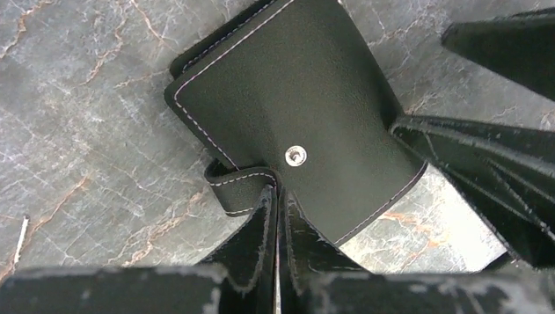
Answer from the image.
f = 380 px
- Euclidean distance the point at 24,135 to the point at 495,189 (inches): 7
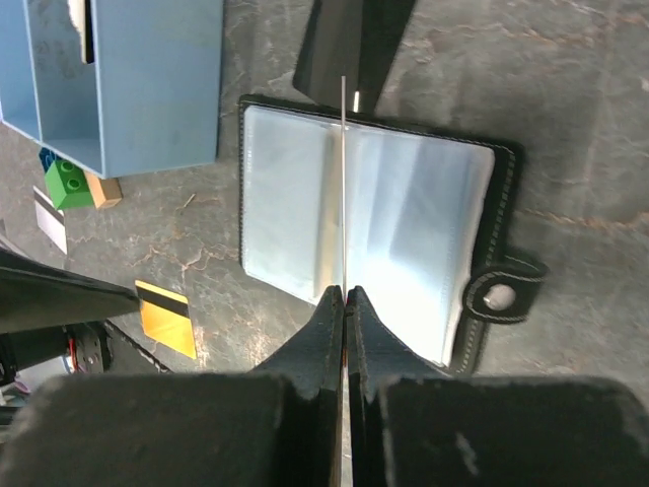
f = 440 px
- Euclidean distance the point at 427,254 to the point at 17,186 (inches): 23
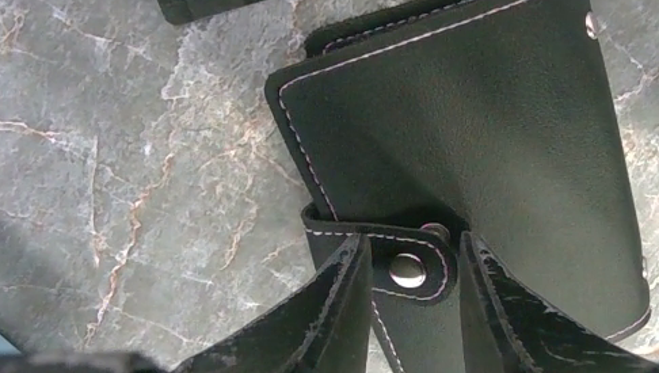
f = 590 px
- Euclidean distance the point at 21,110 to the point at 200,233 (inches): 2
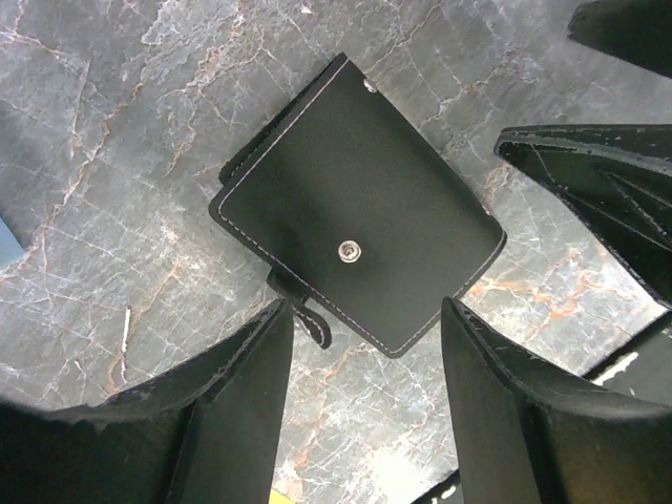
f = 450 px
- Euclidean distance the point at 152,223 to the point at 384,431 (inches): 6
